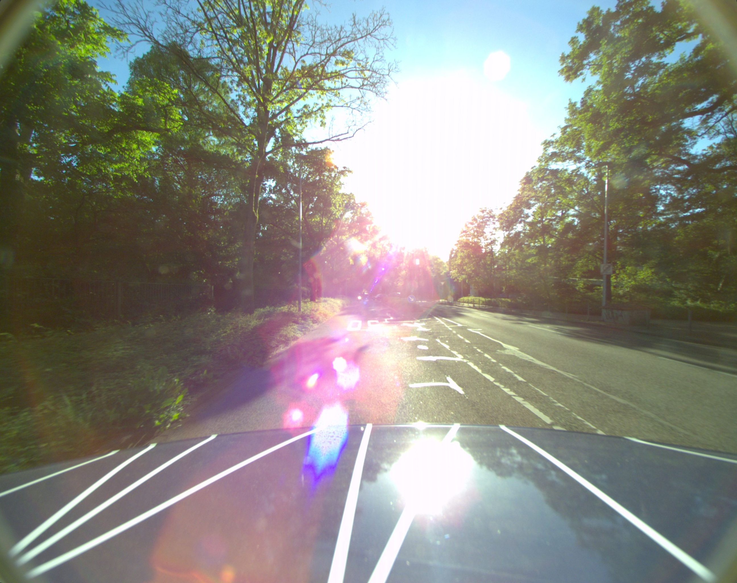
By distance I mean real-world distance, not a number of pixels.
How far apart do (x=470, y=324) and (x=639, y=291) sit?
15.1 m

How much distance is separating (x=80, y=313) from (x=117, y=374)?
5775 millimetres

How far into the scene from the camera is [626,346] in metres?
8.72

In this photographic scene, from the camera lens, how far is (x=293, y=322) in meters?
9.55

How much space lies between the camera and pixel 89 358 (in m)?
3.74

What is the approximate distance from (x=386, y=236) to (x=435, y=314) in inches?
587

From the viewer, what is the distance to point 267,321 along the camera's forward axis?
28.9 feet

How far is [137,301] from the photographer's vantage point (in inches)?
355

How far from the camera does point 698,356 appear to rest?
745 cm

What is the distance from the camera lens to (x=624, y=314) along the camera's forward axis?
12446 mm

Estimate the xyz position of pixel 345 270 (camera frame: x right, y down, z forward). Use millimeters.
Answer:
(-4005, -3830, 42201)

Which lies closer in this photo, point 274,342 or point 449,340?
point 274,342

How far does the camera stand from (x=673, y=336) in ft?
33.9

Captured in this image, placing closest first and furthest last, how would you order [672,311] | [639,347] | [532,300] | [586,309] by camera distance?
[639,347], [672,311], [586,309], [532,300]

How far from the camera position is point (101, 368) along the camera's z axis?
3.60 metres

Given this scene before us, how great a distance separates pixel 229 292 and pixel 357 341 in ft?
37.5

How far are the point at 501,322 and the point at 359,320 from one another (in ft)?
27.7

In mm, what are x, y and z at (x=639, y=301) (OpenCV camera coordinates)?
(18456, 488, 17701)

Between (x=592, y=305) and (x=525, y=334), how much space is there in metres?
11.9

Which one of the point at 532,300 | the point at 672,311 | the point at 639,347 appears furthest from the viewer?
the point at 532,300

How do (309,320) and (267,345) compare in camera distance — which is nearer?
(267,345)

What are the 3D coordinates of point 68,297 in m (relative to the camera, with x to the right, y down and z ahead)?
(-8.10, 0.10, 6.96)
